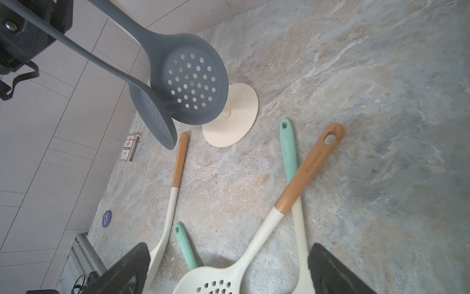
In the wrist camera view, aligning the jaws with the dark grey utensil at pixel (x=188, y=74) takes a move of 0.056m to the left and 0.080m up.
Relative to the jaws, the side-to-side position of the wooden handle at pixel (x=320, y=152) is 0.114m to the right.
For the fingertips to be even with the wooden handle at pixel (x=320, y=152), the arm must advance 0.123m.
The image puts the dark grey utensil at pixel (x=188, y=74) at a depth of 0.226m.
